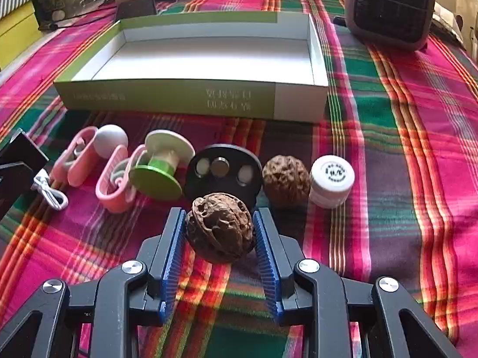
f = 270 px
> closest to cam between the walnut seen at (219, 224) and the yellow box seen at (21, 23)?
walnut
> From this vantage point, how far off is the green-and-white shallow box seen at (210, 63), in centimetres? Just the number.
26.7
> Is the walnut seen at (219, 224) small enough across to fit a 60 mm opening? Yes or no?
yes
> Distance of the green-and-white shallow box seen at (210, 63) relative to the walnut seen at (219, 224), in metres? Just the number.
0.202
